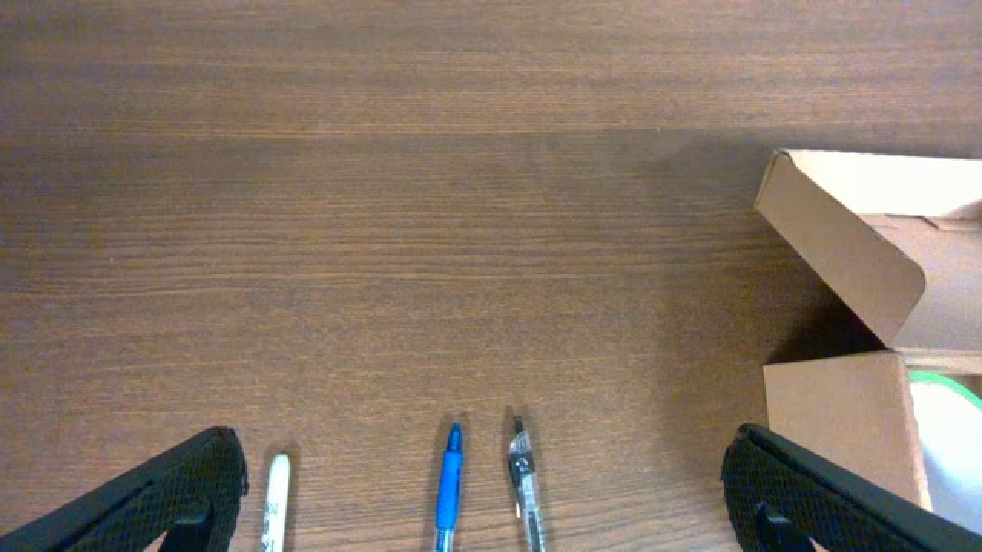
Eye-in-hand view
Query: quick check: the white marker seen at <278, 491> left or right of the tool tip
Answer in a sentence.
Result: For alignment with the white marker seen at <278, 491>, the direction of travel is left.
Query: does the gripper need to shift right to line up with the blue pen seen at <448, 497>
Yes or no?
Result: no
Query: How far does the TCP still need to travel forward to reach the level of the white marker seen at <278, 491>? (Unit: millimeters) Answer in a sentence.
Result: The forward distance from the fingertips along the approach axis to the white marker seen at <278, 491> is 125 millimeters.
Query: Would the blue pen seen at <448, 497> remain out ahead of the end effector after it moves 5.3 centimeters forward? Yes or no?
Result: yes
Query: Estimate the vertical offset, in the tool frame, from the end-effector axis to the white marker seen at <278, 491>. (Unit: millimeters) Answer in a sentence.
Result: The TCP, moving up or down in gripper coordinates to center on the white marker seen at <278, 491>, needs to go 158 millimeters down.
